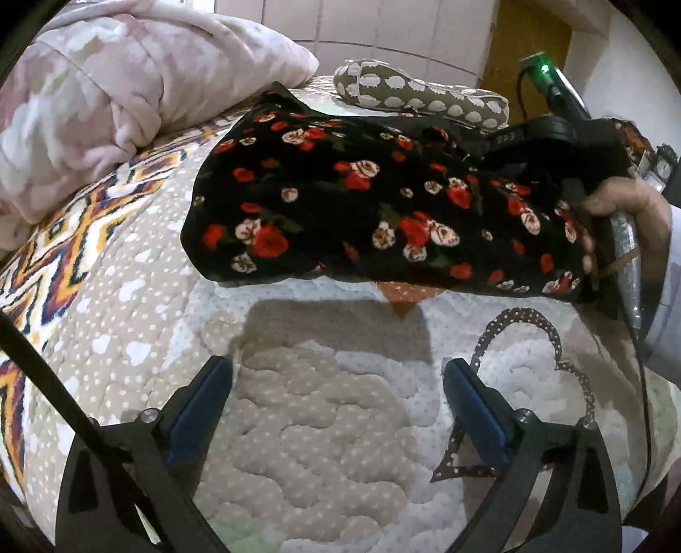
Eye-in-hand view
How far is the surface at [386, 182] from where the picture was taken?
About 11.8 centimetres.

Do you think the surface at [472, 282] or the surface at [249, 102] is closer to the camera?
The surface at [472, 282].

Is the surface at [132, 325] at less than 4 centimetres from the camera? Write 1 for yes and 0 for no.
0

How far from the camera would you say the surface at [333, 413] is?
About 9.2 centimetres.

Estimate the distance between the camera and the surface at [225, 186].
About 11.0 centimetres.

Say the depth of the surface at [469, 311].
About 13.7 centimetres.

